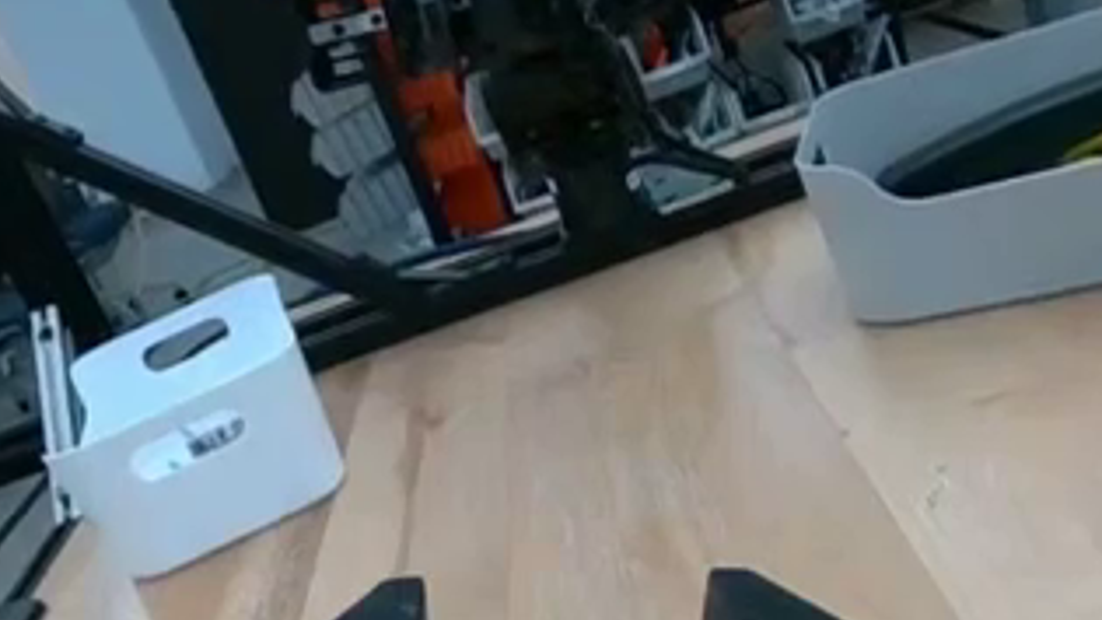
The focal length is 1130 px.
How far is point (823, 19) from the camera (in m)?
2.17
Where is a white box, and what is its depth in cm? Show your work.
Location: (204, 457)
Opposite edges: (69, 489), (310, 377)
Size in the image = √((310 − 69)² + (489 − 377)²) = 266 px
Actual size ≈ 12.8 cm
Distance from the camera = focal length × actual size ÷ size in the image = 1130 × 12.8 ÷ 266 = 54.4 cm
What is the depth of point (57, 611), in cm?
58.5
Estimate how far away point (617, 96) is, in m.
0.67
